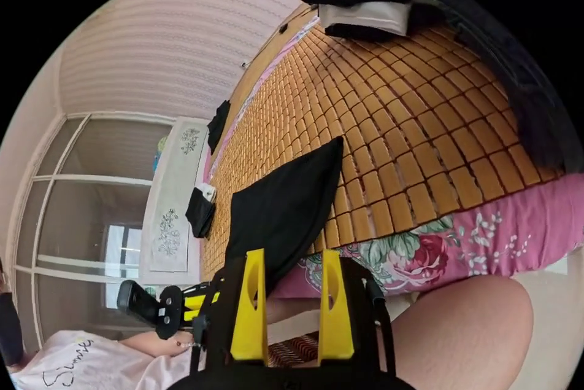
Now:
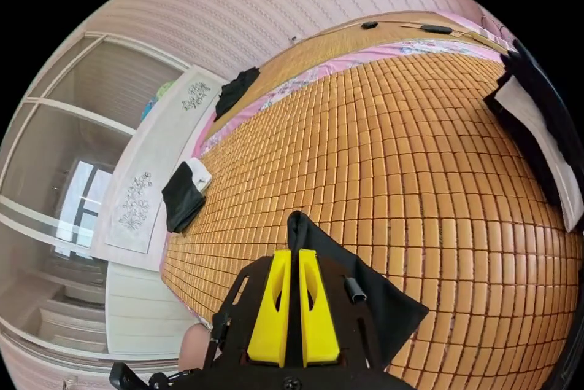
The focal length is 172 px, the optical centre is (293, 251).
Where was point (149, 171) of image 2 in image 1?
[173, 207]
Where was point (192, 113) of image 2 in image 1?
[192, 155]
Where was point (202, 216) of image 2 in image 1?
[217, 219]
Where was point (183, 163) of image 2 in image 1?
[195, 188]
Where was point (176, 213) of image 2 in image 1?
[197, 222]
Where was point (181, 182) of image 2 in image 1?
[196, 201]
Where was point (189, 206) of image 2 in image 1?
[204, 213]
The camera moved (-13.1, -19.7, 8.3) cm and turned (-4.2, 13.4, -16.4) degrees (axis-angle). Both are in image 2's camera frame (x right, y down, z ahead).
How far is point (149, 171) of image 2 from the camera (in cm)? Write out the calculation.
Same point in image 1: (173, 207)
Lens distortion: too large to triangulate
Estimated depth ≈ 74.7 cm
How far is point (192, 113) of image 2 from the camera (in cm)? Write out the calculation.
Same point in image 1: (192, 155)
Lens distortion: too large to triangulate
Estimated depth ≈ 83.5 cm
